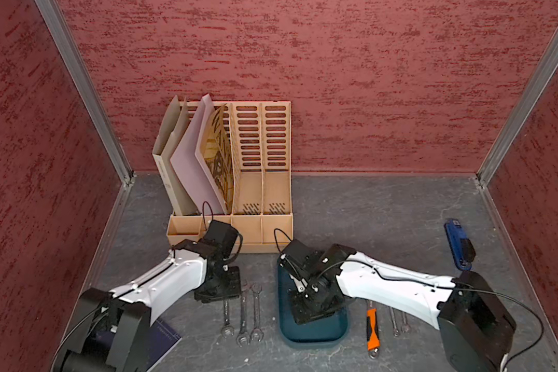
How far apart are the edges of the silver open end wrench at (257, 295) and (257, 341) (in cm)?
11.2
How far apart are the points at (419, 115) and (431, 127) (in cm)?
6.0
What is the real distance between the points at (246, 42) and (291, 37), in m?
0.110
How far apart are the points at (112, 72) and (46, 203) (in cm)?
37.7
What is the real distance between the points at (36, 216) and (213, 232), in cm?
41.4
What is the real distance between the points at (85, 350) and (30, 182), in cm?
52.1
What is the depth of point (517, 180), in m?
1.114
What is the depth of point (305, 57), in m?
0.951
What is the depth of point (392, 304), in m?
0.568
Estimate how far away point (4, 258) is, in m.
0.740
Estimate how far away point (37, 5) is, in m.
0.831
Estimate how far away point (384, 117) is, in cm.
110.2
